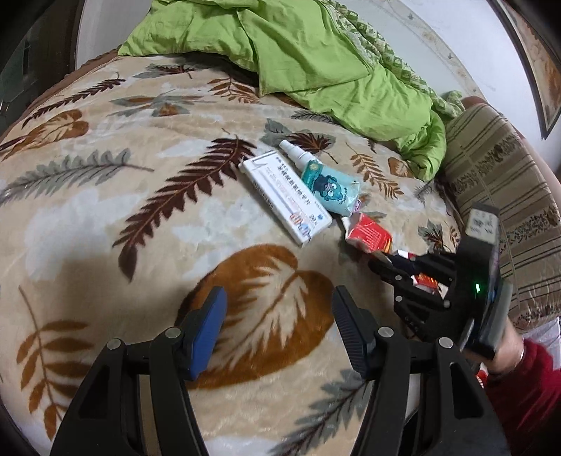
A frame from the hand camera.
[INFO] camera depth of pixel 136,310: 4.9 in.
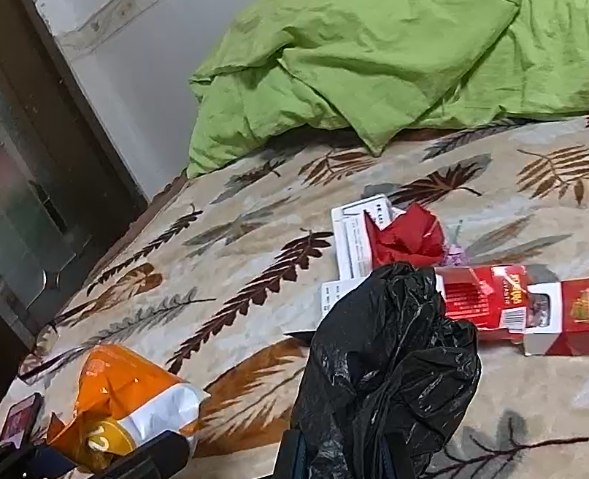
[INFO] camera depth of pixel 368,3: 25.5 in.
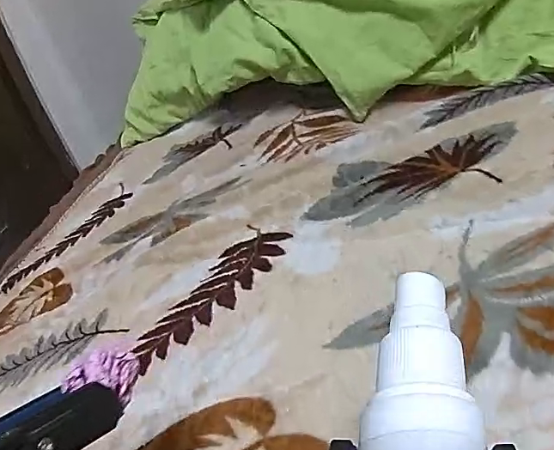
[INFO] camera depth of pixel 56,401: 6.6 in.
